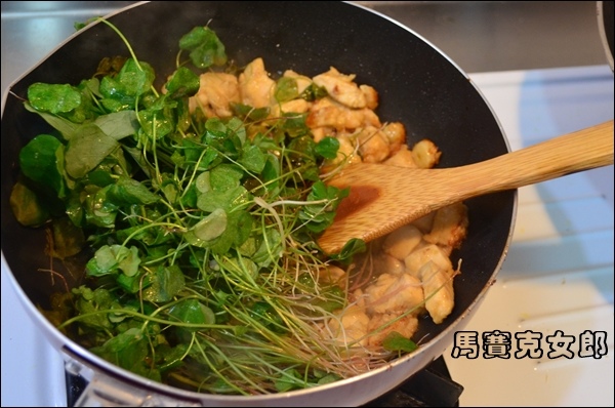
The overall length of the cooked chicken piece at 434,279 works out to 4.2 centimeters.
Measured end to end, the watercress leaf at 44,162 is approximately 3.2 centimeters.
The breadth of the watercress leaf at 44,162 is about 2.3 centimeters.
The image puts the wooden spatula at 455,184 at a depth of 49.8 centimeters.
